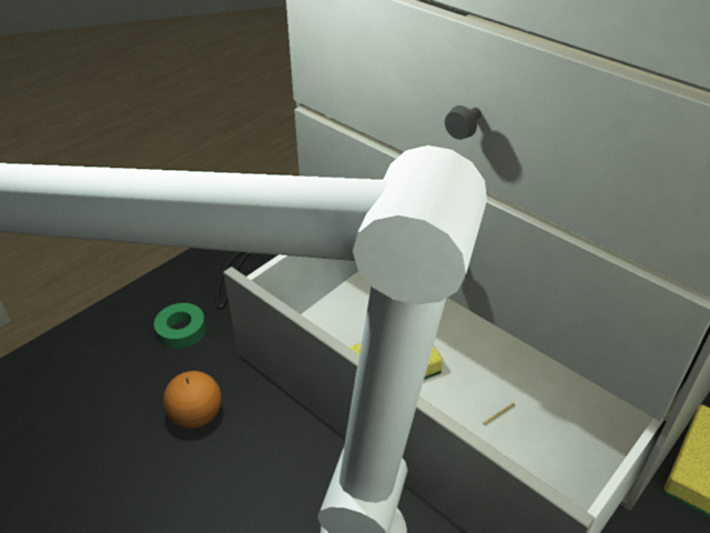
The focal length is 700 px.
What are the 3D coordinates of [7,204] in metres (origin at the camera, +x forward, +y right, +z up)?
(0.471, -0.235, 0.042)

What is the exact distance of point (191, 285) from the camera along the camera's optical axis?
3.208 ft

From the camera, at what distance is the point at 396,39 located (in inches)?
23.54

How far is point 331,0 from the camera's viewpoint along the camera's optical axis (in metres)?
0.627

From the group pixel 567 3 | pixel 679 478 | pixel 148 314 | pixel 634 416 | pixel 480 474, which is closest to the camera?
pixel 567 3

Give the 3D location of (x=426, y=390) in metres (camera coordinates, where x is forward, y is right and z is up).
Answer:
(0.828, 0.085, -0.147)

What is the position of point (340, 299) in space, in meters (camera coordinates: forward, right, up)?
(0.943, -0.020, -0.044)

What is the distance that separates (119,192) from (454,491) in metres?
0.427

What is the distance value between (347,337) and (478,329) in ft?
0.555

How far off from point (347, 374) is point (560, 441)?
261 mm

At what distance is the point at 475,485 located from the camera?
25.21 inches

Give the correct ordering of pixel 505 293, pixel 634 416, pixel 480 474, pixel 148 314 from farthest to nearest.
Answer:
pixel 148 314, pixel 634 416, pixel 505 293, pixel 480 474

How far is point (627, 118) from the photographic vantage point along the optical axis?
0.489m

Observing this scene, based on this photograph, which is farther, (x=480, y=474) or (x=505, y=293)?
(x=505, y=293)

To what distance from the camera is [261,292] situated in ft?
2.473

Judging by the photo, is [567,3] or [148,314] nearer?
[567,3]

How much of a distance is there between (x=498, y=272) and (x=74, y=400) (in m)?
0.525

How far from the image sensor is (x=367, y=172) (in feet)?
2.350

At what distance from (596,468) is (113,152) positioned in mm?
2298

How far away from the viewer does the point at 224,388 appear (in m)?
0.845

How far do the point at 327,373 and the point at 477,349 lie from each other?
0.764 ft

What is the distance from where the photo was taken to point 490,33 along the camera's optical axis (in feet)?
1.740
